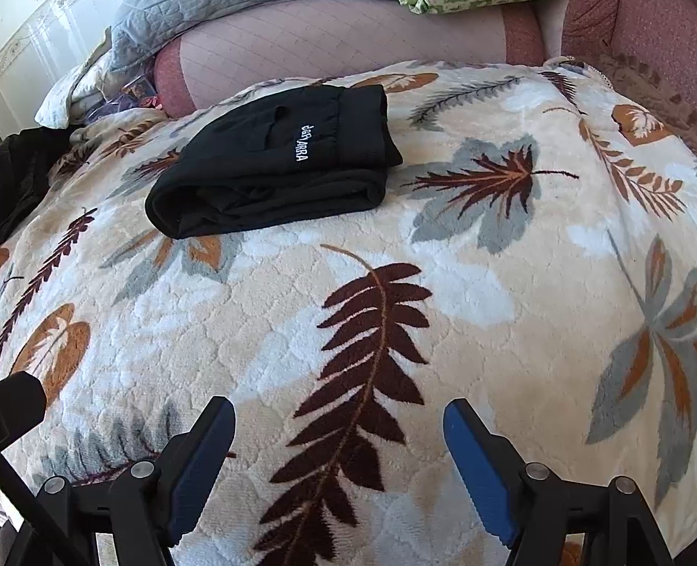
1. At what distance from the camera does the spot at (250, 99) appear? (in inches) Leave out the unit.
18.9
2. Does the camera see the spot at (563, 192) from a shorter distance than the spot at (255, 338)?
no
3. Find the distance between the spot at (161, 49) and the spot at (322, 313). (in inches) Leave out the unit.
28.7
